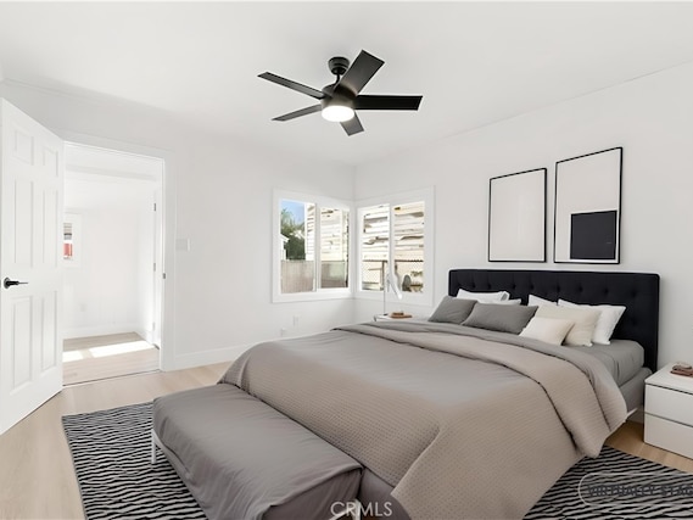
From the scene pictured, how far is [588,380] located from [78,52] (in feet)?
12.6

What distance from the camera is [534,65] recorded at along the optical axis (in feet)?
9.29

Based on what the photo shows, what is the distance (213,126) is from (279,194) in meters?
1.13

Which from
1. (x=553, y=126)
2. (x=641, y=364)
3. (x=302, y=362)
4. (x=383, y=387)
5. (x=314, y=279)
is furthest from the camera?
(x=314, y=279)

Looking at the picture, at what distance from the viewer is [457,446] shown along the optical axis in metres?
1.47

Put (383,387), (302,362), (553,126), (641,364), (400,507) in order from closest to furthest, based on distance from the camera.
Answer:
1. (400,507)
2. (383,387)
3. (302,362)
4. (641,364)
5. (553,126)

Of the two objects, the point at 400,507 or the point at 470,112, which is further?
the point at 470,112

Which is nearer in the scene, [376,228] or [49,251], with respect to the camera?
[49,251]

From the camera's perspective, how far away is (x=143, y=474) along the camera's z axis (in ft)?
6.95

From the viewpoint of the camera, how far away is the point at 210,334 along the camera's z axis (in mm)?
4288

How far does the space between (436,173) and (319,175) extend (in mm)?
1593

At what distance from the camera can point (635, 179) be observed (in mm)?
3040

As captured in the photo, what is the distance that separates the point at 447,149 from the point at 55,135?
3.74 m

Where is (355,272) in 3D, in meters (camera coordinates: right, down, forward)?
(0.12, 0.17, 5.66)

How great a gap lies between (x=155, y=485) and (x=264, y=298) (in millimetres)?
2830

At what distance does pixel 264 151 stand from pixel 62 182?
2127mm

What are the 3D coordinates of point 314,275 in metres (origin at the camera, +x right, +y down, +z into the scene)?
(-0.44, 0.22, 5.39)

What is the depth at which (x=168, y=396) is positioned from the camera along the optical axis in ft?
7.37

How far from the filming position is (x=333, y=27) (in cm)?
238

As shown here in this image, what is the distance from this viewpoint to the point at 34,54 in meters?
2.72

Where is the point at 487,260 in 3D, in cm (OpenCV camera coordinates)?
(145, 0, 407)

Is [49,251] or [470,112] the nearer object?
[49,251]

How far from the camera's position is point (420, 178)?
475 cm
